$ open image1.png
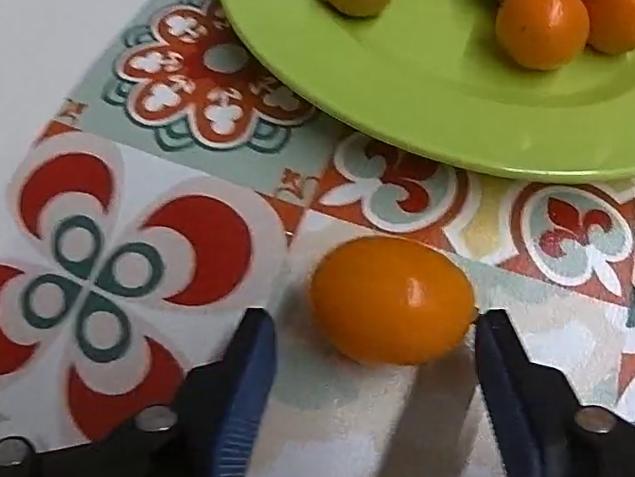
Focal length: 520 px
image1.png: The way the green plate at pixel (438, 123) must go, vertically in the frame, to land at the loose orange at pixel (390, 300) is down.
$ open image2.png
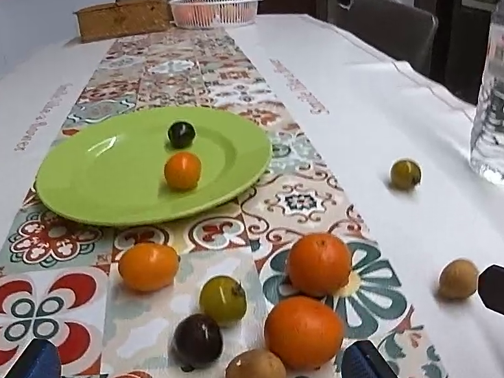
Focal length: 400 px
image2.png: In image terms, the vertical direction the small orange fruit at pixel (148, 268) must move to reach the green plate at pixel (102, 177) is up.
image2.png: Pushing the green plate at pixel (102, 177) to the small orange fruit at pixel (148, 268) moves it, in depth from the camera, closer
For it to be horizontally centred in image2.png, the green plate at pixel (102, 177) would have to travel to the right.
